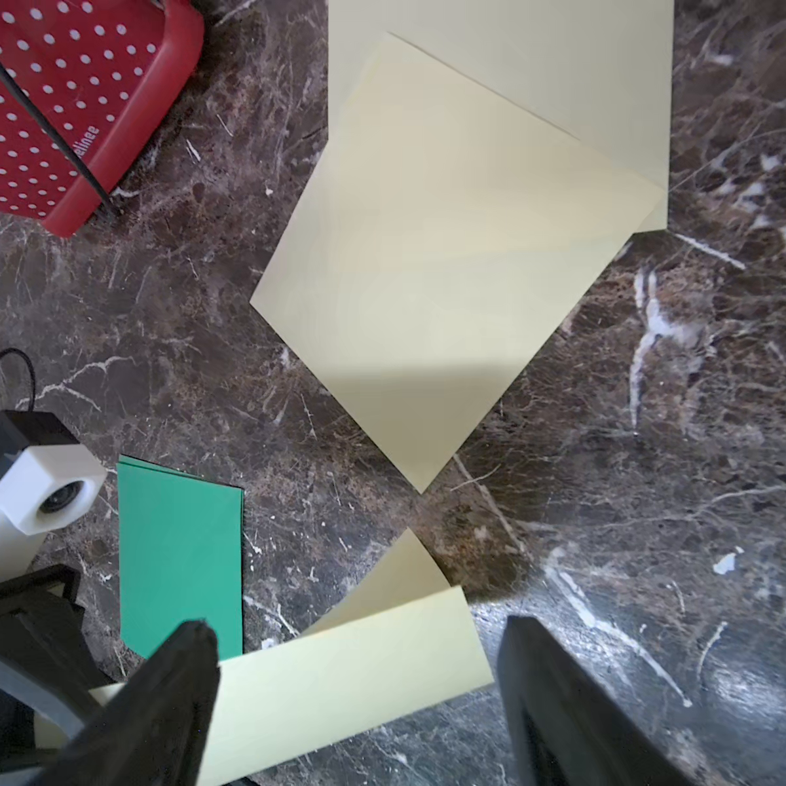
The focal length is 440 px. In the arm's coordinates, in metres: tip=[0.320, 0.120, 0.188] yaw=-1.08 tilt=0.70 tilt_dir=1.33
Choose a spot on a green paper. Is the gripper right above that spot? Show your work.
Green paper: pixel (179, 511)
Going straight down, the gripper lands at: (531, 484)
Gap right in the picture ≈ -0.316 m
Gap up in the picture ≈ -0.063 m
Picture right, in the arm's axes = (cos(yaw), sin(yaw)) = (cos(-1.08), sin(-1.08)) = (0.471, -0.882)
Picture up, in the arm's axes = (-sin(yaw), cos(yaw)) = (0.882, 0.471)
Move = gap right × picture right + gap up × picture up = -0.316 × (0.471, -0.882) + (-0.063) × (0.882, 0.471) = (-0.204, 0.249) m
Goal = tip + move = (0.320, 0.120) + (-0.204, 0.249) = (0.116, 0.369) m
Distance to move = √((-0.204)² + 0.249²) = 0.322 m
Lined up (within 0.02 m)? 0.322 ≥ 0.02, so no
